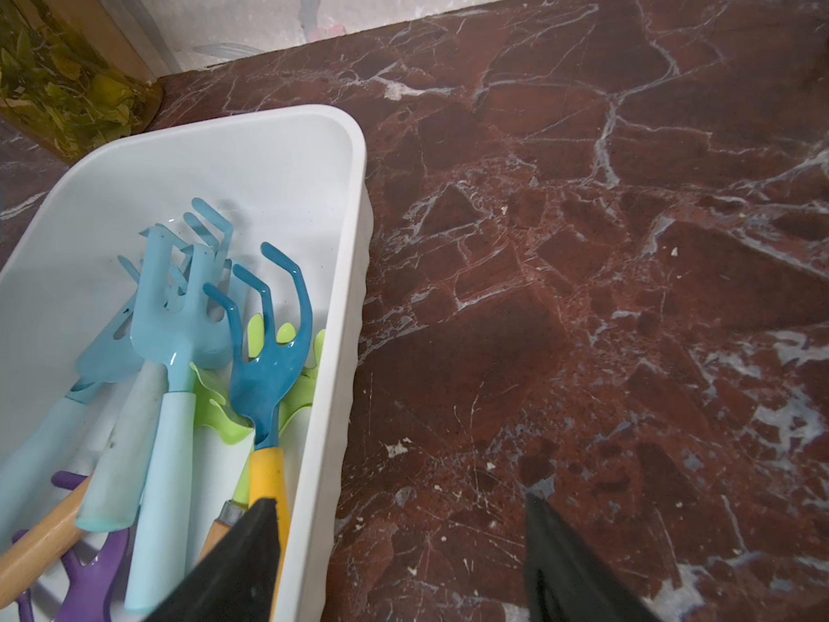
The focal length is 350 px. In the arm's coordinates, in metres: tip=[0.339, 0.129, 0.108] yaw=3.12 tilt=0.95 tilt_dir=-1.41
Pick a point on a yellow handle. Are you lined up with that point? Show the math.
Yellow handle: pixel (268, 486)
Where the gripper would land if it went straight down: (446, 508)
Offset right in the picture ≈ -0.086 m
Offset up in the picture ≈ 0.008 m
Picture right, in the arm's axes = (cos(yaw), sin(yaw)) = (cos(3.12), sin(3.12)) = (-1.000, 0.022)
Picture up, in the arm's axes = (-sin(yaw), cos(yaw)) = (-0.022, -1.000)
Move = offset right × picture right + offset up × picture up = -0.086 × (-1.000, 0.022) + 0.008 × (-0.022, -1.000) = (0.086, -0.010) m
New position = tip + move = (0.339, 0.129) + (0.086, -0.010) = (0.425, 0.119) m
Length of the move = √(0.086² + (-0.010)²) = 0.087 m
Lined up (within 0.02 m)? 0.087 ≥ 0.02, so no
